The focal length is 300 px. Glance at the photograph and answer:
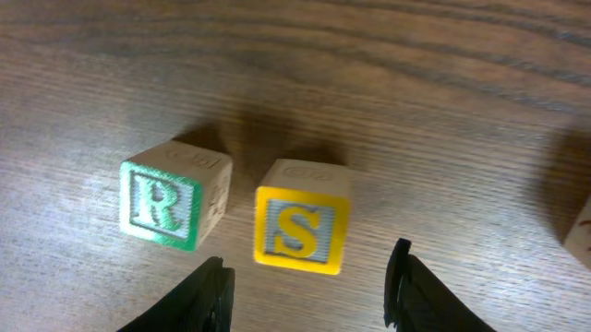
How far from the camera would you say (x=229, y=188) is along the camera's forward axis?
0.134 meters

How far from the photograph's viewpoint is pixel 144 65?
0.121 m

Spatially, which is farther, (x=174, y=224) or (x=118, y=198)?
(x=118, y=198)

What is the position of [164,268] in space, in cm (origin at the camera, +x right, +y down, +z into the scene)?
(-6.7, 5.4, 15.5)

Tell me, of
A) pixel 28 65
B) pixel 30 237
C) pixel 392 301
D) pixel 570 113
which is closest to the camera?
pixel 392 301

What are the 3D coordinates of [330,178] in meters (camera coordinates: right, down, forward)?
(0.014, 0.005, 0.109)

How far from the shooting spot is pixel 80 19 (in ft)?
0.391

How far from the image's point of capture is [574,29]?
0.096 meters

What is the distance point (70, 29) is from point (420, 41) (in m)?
0.137

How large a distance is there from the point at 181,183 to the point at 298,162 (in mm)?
46

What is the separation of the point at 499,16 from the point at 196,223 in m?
0.124

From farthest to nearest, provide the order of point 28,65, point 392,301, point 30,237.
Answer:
point 30,237, point 28,65, point 392,301

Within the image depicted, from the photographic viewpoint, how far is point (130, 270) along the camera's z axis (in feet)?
0.523

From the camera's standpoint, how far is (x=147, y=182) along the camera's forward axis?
104 mm

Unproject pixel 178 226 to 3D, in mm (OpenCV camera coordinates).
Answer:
(-41, 22, 108)

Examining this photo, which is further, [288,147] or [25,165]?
[25,165]

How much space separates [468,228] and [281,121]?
0.089 meters

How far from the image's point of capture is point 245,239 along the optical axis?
14.2cm

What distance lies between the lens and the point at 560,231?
0.387 feet

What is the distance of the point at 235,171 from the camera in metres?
0.131

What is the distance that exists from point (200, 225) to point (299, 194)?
4.0 cm

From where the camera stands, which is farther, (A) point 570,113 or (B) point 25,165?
(B) point 25,165
